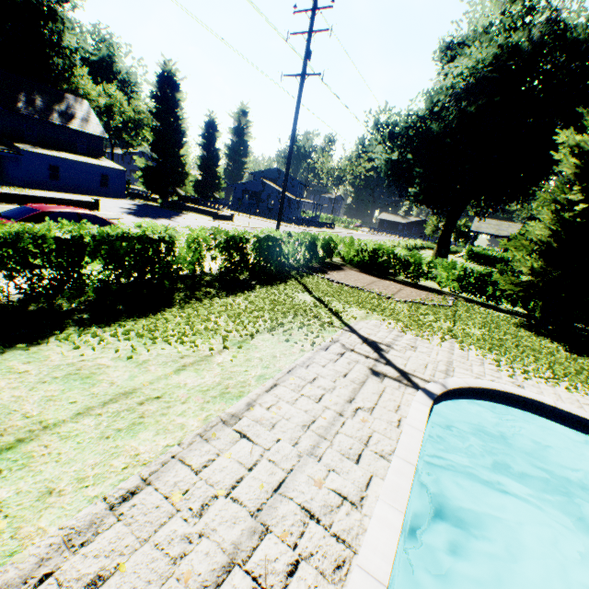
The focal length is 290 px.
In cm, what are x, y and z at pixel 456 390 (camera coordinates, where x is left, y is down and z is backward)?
(-360, 214, -656)

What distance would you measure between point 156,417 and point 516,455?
315 inches

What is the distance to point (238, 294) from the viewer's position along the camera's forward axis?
9.48 m

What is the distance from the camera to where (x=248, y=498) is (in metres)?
3.22

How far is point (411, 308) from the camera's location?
11.8 m

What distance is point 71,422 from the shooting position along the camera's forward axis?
3736 millimetres

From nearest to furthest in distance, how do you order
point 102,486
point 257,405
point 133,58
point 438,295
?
point 102,486 → point 257,405 → point 438,295 → point 133,58

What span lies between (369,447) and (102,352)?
478 centimetres

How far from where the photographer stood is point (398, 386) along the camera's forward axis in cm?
606

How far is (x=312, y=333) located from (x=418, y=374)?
270 centimetres

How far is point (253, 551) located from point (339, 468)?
56.9 inches

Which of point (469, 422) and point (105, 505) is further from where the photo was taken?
point (469, 422)

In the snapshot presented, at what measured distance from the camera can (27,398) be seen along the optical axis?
157 inches

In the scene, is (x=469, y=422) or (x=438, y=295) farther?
(x=438, y=295)

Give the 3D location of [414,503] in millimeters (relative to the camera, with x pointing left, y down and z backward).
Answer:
(-2840, 4952, -6965)

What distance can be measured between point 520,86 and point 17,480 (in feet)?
115

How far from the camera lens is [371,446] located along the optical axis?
169 inches

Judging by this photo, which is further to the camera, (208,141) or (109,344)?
(208,141)

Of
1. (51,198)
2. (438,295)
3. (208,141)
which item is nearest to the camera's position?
(438,295)

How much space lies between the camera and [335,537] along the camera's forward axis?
2.99 metres

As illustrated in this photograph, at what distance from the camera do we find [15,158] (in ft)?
95.6

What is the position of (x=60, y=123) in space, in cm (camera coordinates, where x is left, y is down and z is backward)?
(2692, -1962, -3384)

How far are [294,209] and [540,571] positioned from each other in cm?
6519
